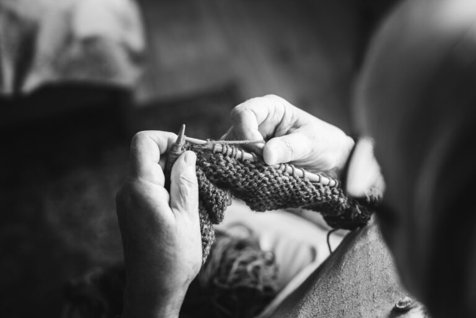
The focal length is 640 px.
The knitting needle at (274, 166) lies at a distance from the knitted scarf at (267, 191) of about 1 inch.
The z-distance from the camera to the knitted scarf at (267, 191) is 25 inches.
